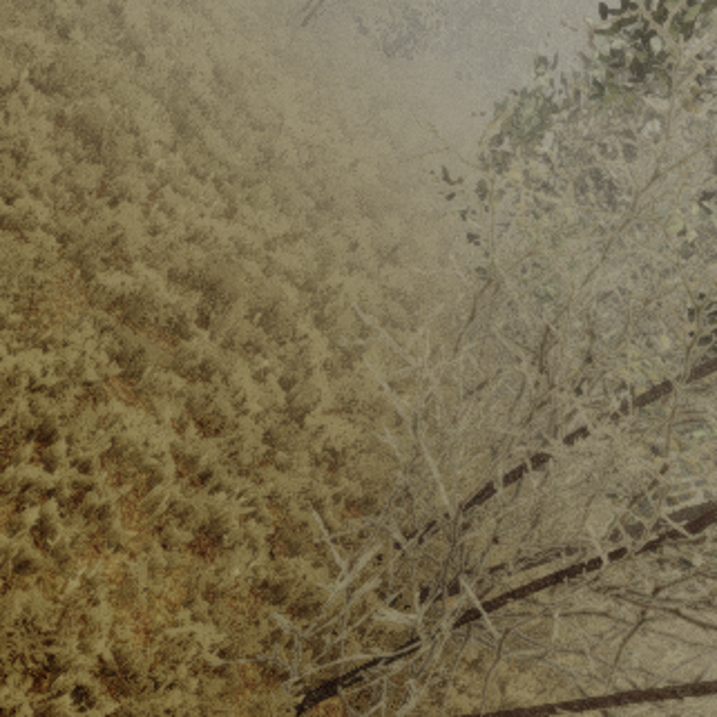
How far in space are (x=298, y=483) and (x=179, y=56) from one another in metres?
7.80

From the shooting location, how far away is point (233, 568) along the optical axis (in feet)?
19.7

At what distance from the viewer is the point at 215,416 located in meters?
7.12

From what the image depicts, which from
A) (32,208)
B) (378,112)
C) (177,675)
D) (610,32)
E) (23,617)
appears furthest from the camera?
(378,112)

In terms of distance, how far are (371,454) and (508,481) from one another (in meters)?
1.76

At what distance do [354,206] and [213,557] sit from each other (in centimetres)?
812

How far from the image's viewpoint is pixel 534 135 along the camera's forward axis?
11.1 m

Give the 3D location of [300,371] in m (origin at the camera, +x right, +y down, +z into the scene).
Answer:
(-0.77, 0.16, 8.82)

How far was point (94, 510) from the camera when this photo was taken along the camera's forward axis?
5.60m

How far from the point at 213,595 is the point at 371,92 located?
16.2 m

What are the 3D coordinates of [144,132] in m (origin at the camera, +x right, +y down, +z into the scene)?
(-2.97, -3.09, 9.45)

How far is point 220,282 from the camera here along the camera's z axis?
8.46 metres

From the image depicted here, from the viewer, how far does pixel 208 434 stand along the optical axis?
24.2ft

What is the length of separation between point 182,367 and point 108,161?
299cm

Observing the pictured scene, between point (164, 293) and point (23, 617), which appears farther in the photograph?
point (164, 293)

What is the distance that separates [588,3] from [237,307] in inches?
944

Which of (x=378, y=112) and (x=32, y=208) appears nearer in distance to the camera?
(x=32, y=208)

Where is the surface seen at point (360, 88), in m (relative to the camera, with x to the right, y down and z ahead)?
(-0.05, -7.38, 19.57)

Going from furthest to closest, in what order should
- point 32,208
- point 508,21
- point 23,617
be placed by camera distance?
point 508,21 > point 32,208 > point 23,617

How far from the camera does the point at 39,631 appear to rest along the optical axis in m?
4.81

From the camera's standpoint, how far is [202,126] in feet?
34.0

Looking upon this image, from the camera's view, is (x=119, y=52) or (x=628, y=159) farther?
(x=628, y=159)

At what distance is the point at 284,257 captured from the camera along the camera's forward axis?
9843 millimetres
